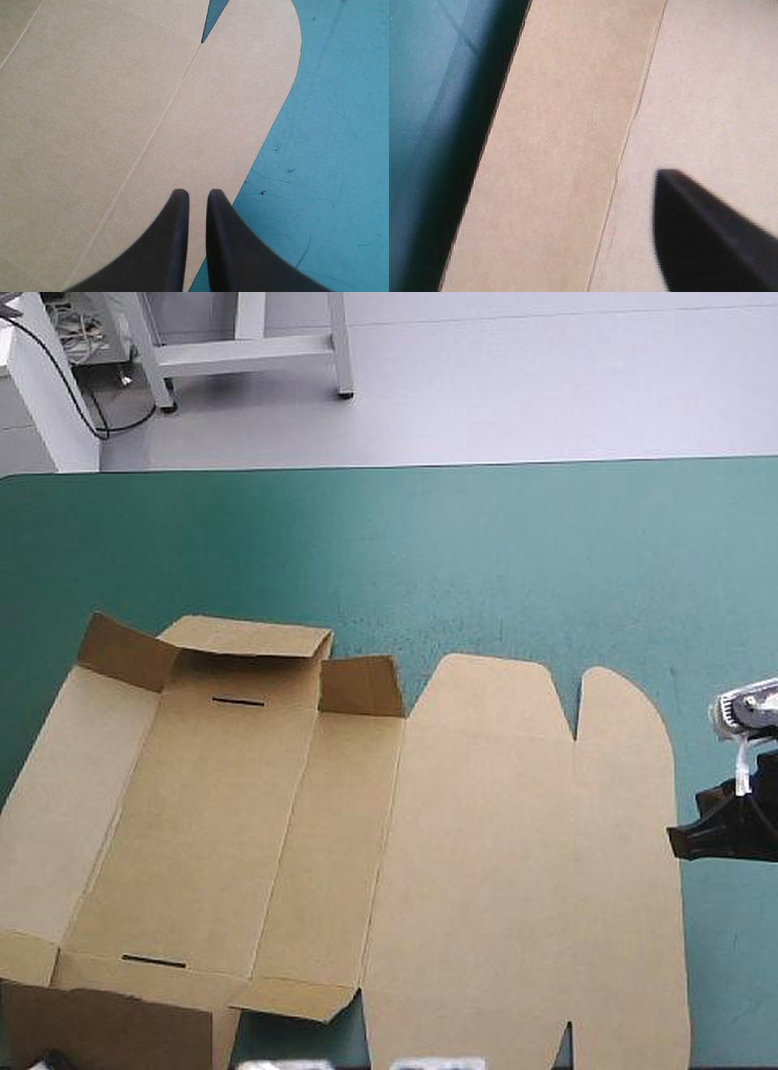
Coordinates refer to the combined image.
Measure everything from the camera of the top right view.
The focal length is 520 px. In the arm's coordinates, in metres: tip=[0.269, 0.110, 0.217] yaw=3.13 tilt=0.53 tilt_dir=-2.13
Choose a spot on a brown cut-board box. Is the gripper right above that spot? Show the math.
Brown cut-board box: at (737, 125)
Where the gripper would land: (431, 164)
Offset right in the picture ≈ 0.190 m
Offset up in the picture ≈ 0.013 m
Picture right, in the arm's axes = (cos(yaw), sin(yaw)) = (cos(3.13), sin(3.13)) = (-1.000, 0.012)
Picture up, in the arm's axes = (-sin(yaw), cos(yaw)) = (-0.012, -1.000)
Move = offset right × picture right + offset up × picture up = 0.190 × (-1.000, 0.012) + 0.013 × (-0.012, -1.000) = (-0.190, -0.011) m
Goal = tip + move = (0.269, 0.110) + (-0.190, -0.011) = (0.079, 0.099) m
Length of the move = √((-0.190)² + (-0.011)²) = 0.190 m
Lined up (within 0.02 m)? 0.190 ≥ 0.02, so no
